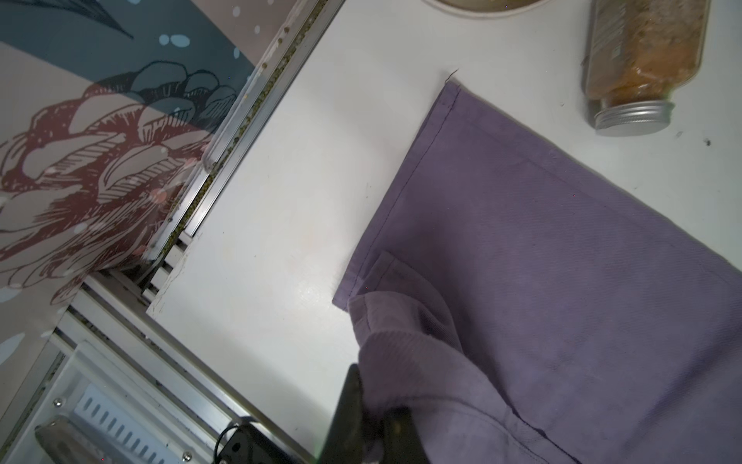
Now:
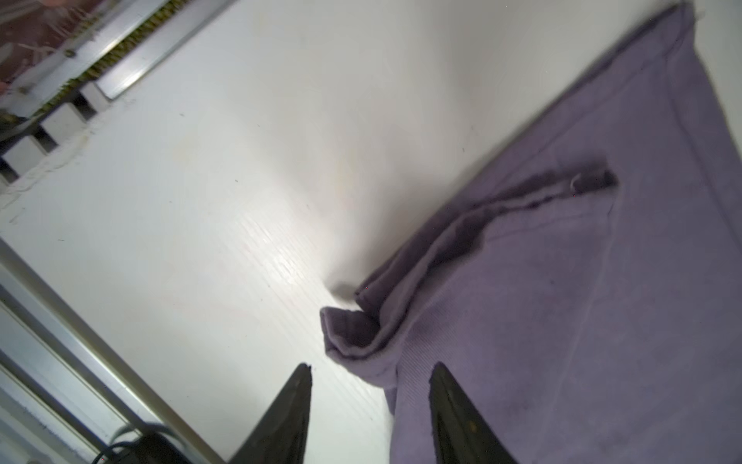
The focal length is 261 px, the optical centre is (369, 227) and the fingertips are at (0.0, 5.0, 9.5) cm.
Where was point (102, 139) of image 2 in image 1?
[192, 258]
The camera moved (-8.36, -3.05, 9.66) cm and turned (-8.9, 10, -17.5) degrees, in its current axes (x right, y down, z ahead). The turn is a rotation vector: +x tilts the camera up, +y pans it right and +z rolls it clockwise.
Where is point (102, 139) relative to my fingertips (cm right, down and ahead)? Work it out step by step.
In image 1: (192, 258)
Lens distortion: small
Corrected for the turn = (192, 258) rotated by (8.9, -10, 17.5) degrees = (119, 148)
Disparity in x = 119 - 102 = 17 px
Pixels from centre = 119 - 369 = -250 px
Depth = (focal length * move right - pixels from centre * move ahead) / disparity = (261 * (-8.36) - (-250) * 9.66) / 17 = (-2181.96 - (-2415)) / 17 = 233.04 / 17 = 13.7 cm
Right of the camera: about -14.1 cm
Down from the camera: about -4.4 cm
Offset = (right, down, depth) - fingertips = (-14.1, -4.4, 13.7) - (0.0, 5.0, 9.5) = (-14.1, -9.4, 4.2) cm
Would closing now pinch that exact spot? no
